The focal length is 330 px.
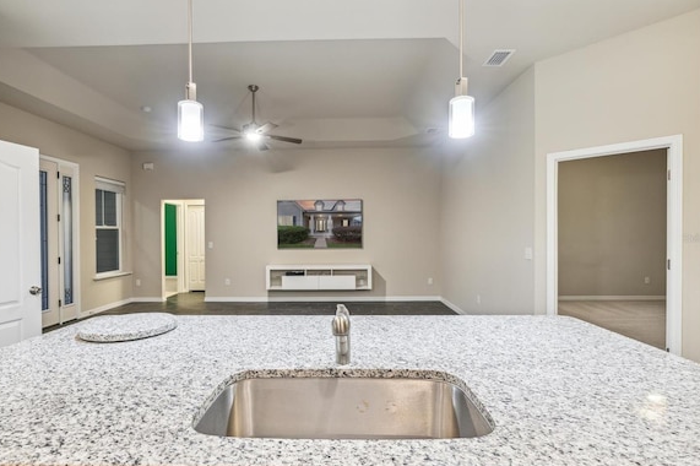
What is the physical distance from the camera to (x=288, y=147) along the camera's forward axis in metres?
5.89

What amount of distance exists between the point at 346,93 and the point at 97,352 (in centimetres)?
414

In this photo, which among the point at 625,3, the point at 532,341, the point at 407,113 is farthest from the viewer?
the point at 407,113

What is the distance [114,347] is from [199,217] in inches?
273

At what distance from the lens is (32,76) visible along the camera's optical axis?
352cm

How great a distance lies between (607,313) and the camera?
530 cm

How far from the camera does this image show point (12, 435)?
67 cm

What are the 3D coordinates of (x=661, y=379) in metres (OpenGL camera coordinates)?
(0.89, -0.42, -1.00)

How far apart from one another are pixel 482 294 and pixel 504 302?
0.61 m

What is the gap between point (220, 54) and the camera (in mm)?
3379

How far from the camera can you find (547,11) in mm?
2455

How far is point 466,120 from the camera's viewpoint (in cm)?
152

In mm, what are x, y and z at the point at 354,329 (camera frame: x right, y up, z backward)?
(18, -429, -1486)

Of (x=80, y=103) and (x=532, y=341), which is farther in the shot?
(x=80, y=103)

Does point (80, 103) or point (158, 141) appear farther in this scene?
point (158, 141)

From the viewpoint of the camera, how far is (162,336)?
53.3 inches

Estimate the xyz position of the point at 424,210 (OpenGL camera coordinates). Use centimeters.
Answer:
(135, 41, -619)

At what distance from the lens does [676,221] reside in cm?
270

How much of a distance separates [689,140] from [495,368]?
2.85 meters

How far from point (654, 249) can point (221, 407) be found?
7949 millimetres

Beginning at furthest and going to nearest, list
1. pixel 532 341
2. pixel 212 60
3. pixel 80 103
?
pixel 80 103 > pixel 212 60 > pixel 532 341

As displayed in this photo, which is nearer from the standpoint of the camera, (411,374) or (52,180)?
(411,374)

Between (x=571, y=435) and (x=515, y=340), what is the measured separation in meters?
0.67
